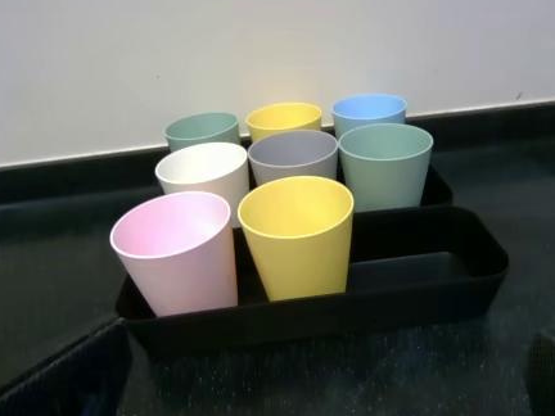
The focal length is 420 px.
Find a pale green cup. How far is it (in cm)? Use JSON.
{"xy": [384, 148], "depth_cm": 37.4}
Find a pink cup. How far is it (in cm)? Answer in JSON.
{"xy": [170, 236], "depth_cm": 28.5}
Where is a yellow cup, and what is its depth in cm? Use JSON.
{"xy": [296, 209], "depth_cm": 30.2}
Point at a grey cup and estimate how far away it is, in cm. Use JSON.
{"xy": [296, 153], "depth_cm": 37.6}
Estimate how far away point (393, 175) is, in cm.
32.0
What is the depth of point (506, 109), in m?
0.492
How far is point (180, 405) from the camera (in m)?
0.254
